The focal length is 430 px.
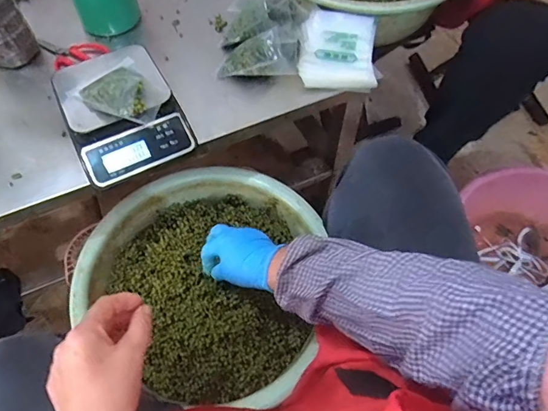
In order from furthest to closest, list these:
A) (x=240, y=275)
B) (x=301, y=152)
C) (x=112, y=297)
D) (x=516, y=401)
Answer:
(x=301, y=152) → (x=240, y=275) → (x=112, y=297) → (x=516, y=401)

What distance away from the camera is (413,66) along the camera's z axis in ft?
4.34

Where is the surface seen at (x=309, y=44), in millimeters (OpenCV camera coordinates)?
(54, -254, 680)

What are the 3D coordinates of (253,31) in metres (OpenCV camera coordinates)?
(-0.034, -0.276, 0.678)

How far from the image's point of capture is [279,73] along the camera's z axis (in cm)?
65.3

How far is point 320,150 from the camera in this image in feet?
3.00

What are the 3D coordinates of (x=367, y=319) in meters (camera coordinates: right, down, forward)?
(0.083, 0.102, 0.399)

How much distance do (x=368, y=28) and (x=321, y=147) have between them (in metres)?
0.27

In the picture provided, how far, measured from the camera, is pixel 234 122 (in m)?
0.65

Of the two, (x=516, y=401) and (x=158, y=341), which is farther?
(x=158, y=341)

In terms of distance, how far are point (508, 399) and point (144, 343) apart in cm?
26.3

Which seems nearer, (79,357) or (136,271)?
(79,357)

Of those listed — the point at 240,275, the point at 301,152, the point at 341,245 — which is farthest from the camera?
the point at 301,152

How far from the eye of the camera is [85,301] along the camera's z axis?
610 millimetres

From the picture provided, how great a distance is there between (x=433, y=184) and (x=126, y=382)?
405 mm

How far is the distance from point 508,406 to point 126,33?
0.76 m

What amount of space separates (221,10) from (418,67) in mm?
765

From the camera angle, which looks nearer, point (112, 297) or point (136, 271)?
point (112, 297)

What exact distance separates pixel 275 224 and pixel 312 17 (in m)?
0.35

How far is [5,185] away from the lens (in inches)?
22.63

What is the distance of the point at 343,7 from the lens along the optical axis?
74.6 centimetres

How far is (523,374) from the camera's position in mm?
268

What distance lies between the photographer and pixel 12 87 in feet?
2.21
